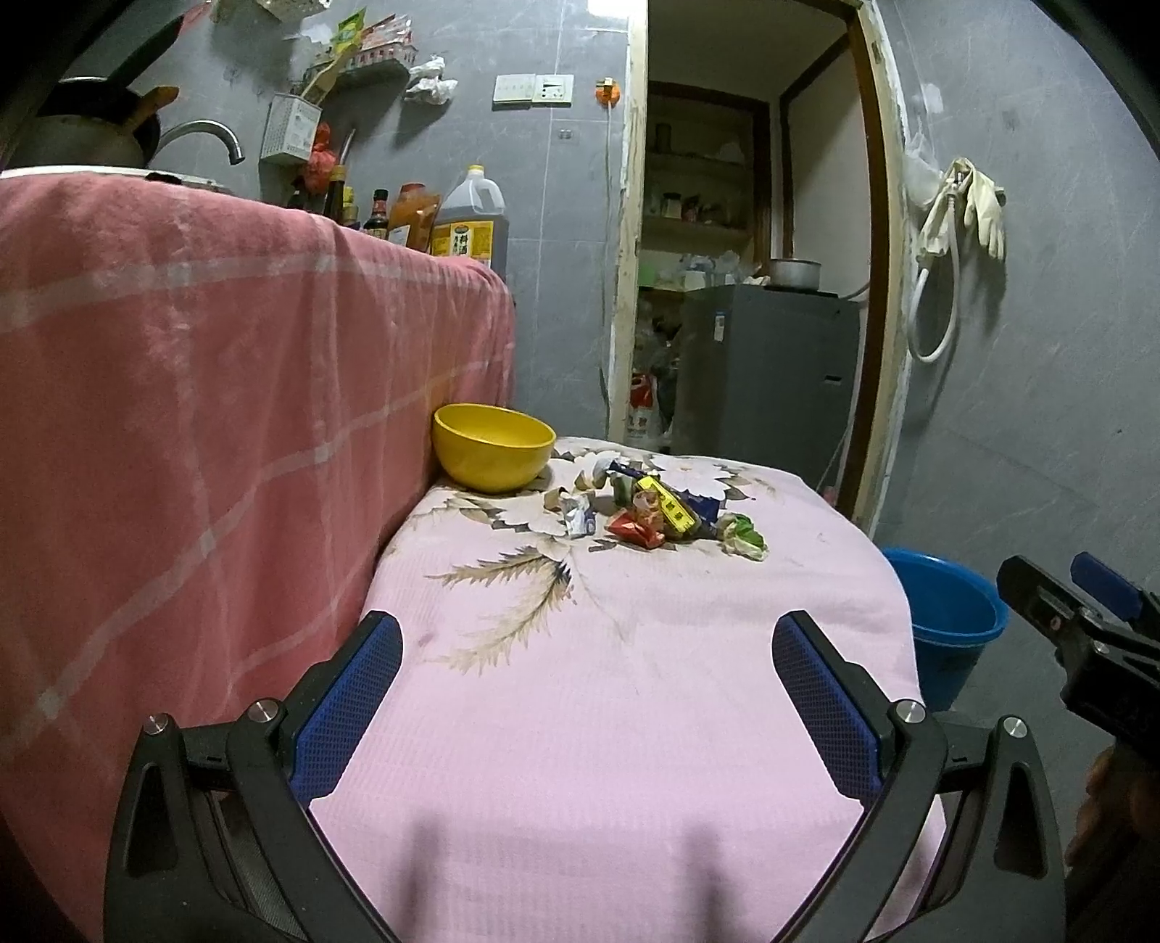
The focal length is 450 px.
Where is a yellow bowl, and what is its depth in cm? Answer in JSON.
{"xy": [493, 450], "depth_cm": 43.0}
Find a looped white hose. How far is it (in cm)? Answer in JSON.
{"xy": [912, 315], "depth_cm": 73.2}
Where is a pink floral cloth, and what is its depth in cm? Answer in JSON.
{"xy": [586, 754], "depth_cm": 19.2}
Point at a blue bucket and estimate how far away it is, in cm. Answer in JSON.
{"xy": [956, 607], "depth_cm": 48.0}
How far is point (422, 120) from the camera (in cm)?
69.5
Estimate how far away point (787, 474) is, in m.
0.576
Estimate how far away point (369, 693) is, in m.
0.089
